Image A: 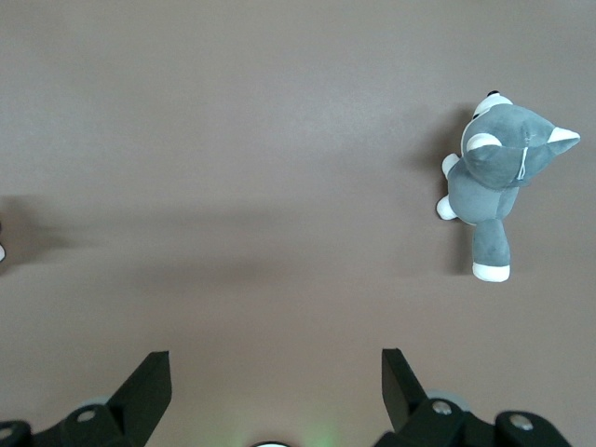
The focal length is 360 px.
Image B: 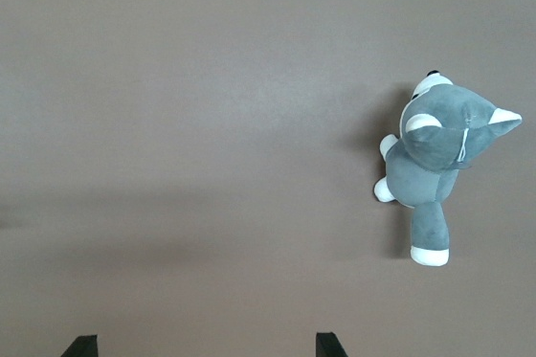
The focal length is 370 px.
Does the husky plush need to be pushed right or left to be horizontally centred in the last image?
Left.
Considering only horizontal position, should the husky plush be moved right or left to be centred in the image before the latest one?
Left.
